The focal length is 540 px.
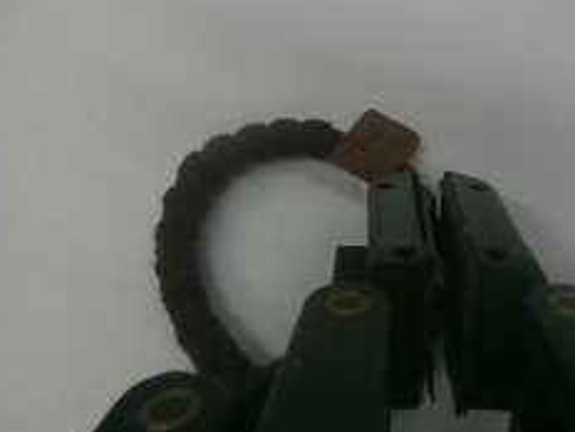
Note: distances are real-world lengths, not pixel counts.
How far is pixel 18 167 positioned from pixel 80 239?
0.080 ft

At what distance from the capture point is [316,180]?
0.120m

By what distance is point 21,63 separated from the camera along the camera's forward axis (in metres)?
0.142

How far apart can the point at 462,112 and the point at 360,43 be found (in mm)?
30

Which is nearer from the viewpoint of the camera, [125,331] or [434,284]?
[434,284]

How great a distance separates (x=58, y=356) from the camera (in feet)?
0.392

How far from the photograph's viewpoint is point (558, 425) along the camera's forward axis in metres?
0.062

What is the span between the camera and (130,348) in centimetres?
11.7

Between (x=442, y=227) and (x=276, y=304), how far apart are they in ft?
0.134

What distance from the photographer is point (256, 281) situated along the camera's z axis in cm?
11.6

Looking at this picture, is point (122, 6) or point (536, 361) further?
point (122, 6)

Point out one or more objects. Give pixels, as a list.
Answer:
- dark braided hair tie [206, 217]

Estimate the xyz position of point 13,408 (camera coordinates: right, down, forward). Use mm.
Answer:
(-53, 38, 118)

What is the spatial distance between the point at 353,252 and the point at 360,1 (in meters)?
0.073

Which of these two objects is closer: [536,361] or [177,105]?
[536,361]

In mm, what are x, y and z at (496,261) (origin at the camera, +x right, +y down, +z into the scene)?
(28, 6, 70)

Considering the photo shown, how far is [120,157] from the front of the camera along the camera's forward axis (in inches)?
5.12

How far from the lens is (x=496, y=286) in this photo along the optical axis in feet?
0.229
